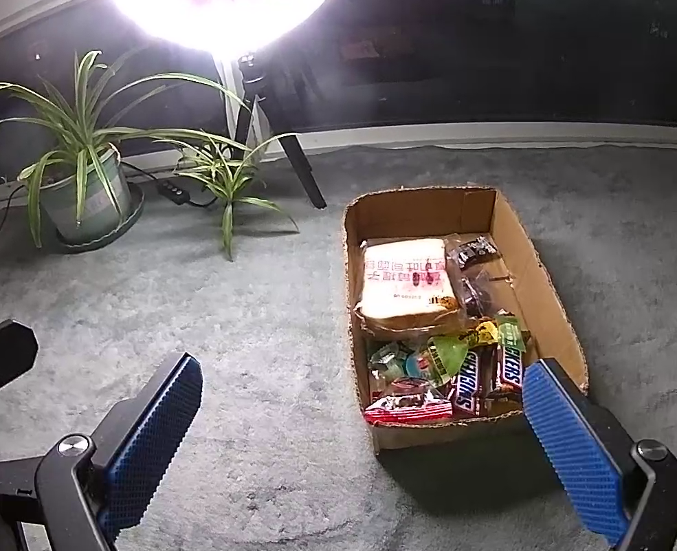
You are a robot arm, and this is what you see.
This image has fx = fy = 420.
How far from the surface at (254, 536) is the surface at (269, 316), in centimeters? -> About 21.5 centimetres
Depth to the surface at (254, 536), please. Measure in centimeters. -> About 26.7 centimetres
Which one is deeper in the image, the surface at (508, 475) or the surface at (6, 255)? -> The surface at (6, 255)
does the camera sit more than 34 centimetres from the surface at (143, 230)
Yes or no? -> Yes
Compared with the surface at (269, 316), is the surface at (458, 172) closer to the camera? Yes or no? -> No
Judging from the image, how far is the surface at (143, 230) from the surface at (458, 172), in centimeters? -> About 44.8 centimetres
